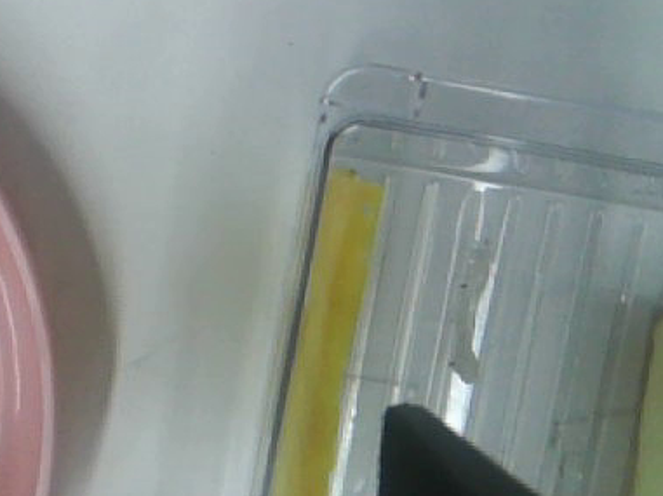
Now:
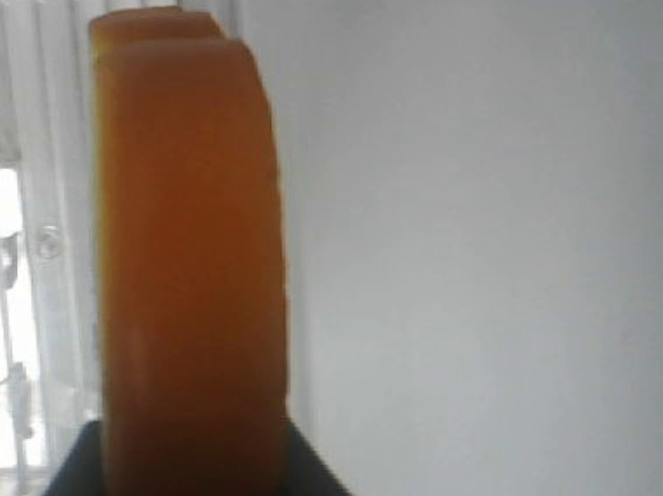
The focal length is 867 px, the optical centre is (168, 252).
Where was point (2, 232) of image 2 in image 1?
hidden
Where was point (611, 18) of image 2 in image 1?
out of view
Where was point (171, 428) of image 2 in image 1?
moved
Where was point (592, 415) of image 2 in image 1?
out of view
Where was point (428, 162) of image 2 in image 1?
out of view
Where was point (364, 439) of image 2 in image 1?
out of view
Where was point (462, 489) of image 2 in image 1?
out of view
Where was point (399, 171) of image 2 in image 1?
out of view
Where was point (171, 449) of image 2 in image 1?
moved
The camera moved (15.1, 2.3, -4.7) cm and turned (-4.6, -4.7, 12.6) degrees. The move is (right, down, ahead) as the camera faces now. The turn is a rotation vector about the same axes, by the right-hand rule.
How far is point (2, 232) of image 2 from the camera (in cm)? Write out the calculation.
In image 1: hidden, so can't triangulate
Depth by eye ≈ 28.2 cm
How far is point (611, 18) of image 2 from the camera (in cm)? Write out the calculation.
In image 1: out of view, so can't triangulate
Depth by eye ≈ 25.8 cm
